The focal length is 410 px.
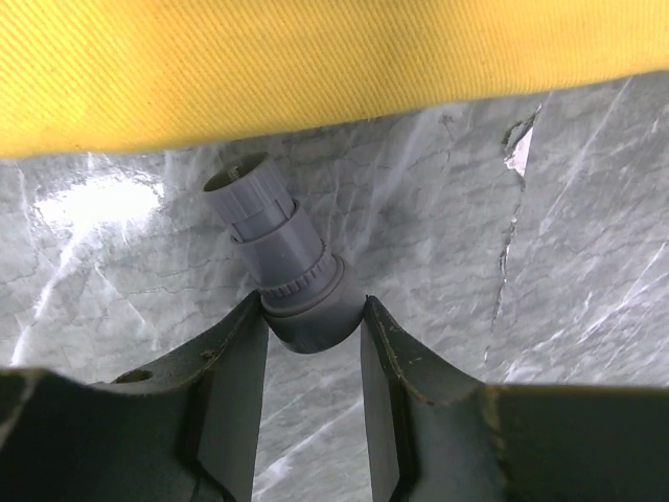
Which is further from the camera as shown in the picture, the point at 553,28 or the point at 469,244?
the point at 469,244

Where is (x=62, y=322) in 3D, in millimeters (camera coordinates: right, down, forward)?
(-92, 23, 137)

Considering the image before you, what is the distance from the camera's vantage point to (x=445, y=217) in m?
0.153

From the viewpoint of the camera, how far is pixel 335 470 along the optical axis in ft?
0.749

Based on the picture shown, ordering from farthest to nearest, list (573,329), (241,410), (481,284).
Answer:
(573,329)
(481,284)
(241,410)

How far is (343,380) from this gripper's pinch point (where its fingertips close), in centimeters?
5.7

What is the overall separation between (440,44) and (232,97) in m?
0.048

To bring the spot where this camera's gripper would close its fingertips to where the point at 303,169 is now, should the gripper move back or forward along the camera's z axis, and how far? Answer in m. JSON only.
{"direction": "back", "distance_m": 0.020}

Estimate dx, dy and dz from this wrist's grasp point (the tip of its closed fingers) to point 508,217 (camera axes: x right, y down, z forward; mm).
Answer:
(75, -32, 11)

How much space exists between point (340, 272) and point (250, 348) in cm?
3.7

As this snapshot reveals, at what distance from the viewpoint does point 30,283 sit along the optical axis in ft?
0.417

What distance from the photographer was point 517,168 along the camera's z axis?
5.88 inches

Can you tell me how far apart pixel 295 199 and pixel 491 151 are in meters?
0.073

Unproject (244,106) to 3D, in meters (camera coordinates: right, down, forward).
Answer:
(-0.019, -0.032, 0.087)

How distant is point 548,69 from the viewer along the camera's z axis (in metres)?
0.104

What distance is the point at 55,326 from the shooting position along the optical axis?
0.137 metres

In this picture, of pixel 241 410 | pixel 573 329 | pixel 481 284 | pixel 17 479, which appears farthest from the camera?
pixel 573 329

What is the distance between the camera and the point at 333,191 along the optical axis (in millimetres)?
136

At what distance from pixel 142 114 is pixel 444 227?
111 millimetres

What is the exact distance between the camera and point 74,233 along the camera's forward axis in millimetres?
122

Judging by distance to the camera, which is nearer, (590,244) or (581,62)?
(581,62)

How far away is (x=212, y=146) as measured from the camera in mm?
119

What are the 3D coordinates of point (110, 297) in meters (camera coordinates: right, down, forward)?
(-0.075, 0.015, 0.136)

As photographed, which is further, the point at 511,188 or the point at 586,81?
the point at 511,188

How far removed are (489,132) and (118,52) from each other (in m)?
0.113

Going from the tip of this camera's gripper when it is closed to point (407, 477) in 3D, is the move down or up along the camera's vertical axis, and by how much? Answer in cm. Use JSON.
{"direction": "down", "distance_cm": 1.8}

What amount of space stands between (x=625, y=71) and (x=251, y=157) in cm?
10.8
